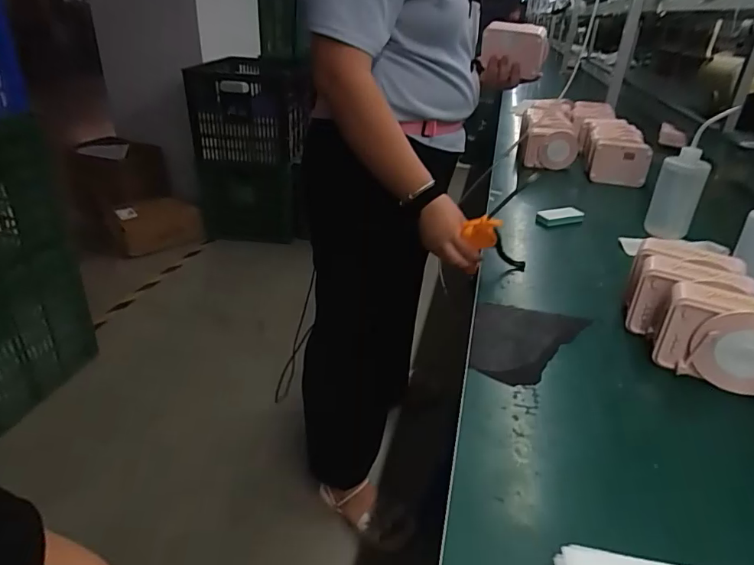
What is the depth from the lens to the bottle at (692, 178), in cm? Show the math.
Opposite edges: (717, 113), (664, 239)
Actual size parallel to the image plane ≈ 25.2 cm
Apparent size = √((717 - 664)² + (239 - 113)²) = 137 px
Focal length ≈ 480 px
Depth = focal length · actual size / apparent size = 480 · 25.2 / 137 = 88.3 cm
